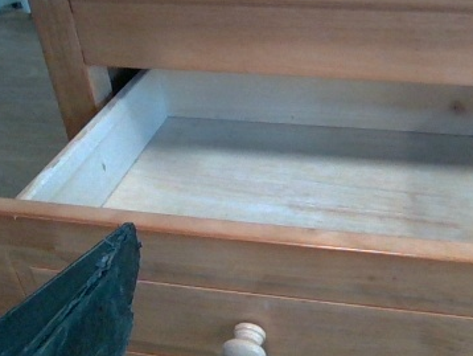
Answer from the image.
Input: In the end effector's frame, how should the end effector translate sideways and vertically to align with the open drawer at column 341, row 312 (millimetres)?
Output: right by 13 millimetres; down by 167 millimetres
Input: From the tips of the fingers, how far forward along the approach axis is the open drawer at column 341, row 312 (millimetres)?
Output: approx. 121 millimetres
